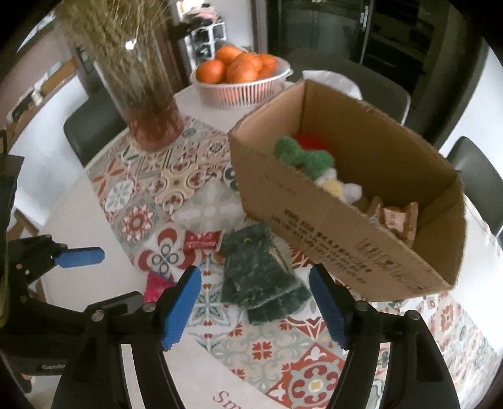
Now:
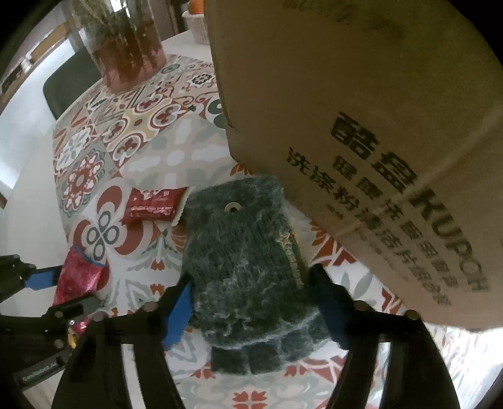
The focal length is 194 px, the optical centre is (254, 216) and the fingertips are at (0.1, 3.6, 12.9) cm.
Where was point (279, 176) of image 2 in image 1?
[267, 222]
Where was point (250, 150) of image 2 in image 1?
[254, 210]
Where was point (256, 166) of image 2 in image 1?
[257, 217]
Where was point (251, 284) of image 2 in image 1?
[261, 274]
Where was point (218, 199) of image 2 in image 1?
[240, 237]
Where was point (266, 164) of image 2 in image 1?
[262, 217]
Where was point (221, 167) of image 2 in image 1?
[238, 217]
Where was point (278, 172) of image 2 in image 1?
[267, 221]
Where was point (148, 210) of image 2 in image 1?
[201, 244]
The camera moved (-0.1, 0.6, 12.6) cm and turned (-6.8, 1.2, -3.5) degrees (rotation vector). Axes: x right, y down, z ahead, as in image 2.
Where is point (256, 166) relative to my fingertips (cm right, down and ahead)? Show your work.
Same point in image 1: (257, 217)
Lens distortion: small
Corrected for the turn = (257, 217) rotated by (6.8, -1.2, 3.5) degrees = (254, 194)
Parallax in y = 194 − 166 = 28 px
Pixels from centre = 194 − 216 = -22 px
Depth = (focal length × move down − pixels from centre × move ahead) ÷ parallax = (194 × 0.6 − (-22) × 12.6) ÷ 28 = (116.4 − (-277.2)) ÷ 28 = 393.6 ÷ 28 = 14.1 cm
Right of the camera = (x − centre x) × depth ÷ focal length = (256 − 254) × 14.1 ÷ 194 = 0.1 cm
Down from the camera = (y − centre y) × depth ÷ focal length = (166 − 216) × 14.1 ÷ 194 = -3.6 cm
From the fingertips = (right, down, depth) − fingertips = (0.1, -3.6, 14.1) − (0.1, 3.6, 12.9) = (0.0, -7.2, 1.2) cm
Between the fingers? no
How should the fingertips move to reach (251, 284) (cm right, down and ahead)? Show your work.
Same point in image 1: (261, 274)
Lens distortion: small
Corrected for the turn = (261, 274) rotated by (6.8, -1.2, 3.5) degrees = (254, 250)
Parallax in y = 250 − 284 = -34 px
Pixels from centre = 250 − 216 = 34 px
Depth = (focal length × move down − pixels from centre × move ahead) ÷ parallax = (194 × 0.6 − 34 × 12.6) ÷ (-34) = (116.4 − 428.4) ÷ (-34) = -312 ÷ (-34) = 9.2 cm
Right of the camera ≈ -0.1 cm
Down from the camera ≈ 3.4 cm
From the fingertips = (right, down, depth) − fingertips = (-0.1, 3.4, 9.2) − (0.1, 3.6, 12.9) = (-0.2, -0.2, -3.7) cm
Between the fingers? maybe
